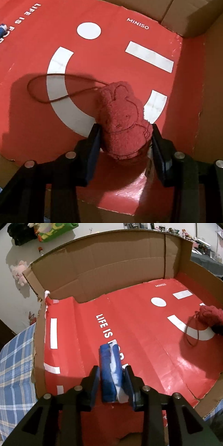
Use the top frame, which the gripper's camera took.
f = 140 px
For a two-finger grasp, how wide is the red plush rabbit located at (122, 119)? -> about 3.3 cm
From this vantage point, how far off is the red plush rabbit located at (122, 119)? -> about 10.0 cm
